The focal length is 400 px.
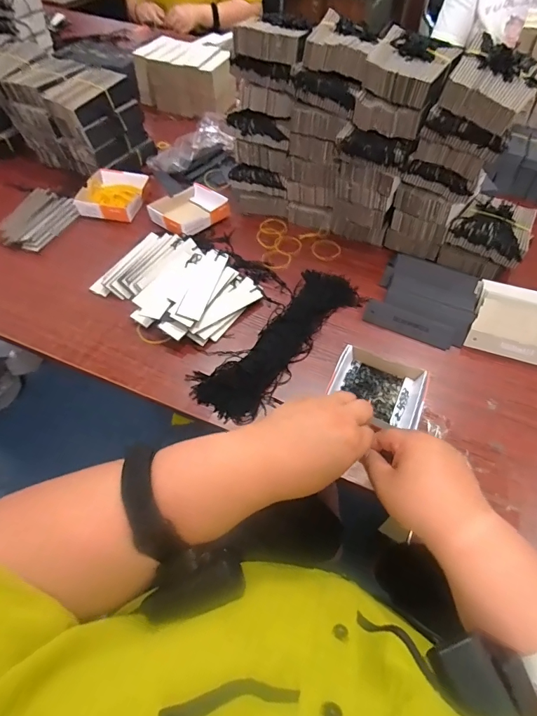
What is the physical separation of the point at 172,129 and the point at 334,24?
1.816ft

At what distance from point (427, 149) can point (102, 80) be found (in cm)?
61.0

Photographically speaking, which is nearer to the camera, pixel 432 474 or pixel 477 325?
pixel 432 474

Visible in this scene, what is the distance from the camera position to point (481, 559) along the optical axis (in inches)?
10.62

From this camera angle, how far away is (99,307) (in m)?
0.63

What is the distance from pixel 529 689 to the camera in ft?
0.76

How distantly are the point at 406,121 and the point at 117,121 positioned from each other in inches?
21.62

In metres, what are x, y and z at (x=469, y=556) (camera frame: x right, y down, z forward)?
(0.144, 0.142, 0.273)

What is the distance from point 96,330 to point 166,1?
5.160 feet

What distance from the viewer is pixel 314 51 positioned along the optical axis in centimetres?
58.0

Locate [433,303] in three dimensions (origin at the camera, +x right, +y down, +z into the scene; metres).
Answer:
(0.242, -0.078, 0.576)

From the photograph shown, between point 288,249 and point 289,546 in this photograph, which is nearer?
point 288,249

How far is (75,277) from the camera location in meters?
0.69

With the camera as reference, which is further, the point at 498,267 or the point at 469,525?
the point at 498,267

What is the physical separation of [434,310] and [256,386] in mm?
281

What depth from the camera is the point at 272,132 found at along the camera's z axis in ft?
2.18

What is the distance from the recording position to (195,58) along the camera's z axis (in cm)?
97.0

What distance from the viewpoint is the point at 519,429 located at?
47.9cm

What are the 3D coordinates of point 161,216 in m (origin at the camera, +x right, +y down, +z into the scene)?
(-0.186, -0.248, 0.733)

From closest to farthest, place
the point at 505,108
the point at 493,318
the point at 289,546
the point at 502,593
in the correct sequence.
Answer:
1. the point at 502,593
2. the point at 505,108
3. the point at 493,318
4. the point at 289,546

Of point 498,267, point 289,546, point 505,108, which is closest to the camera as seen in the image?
point 505,108

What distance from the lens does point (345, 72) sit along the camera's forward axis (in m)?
0.57

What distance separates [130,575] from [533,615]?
276mm
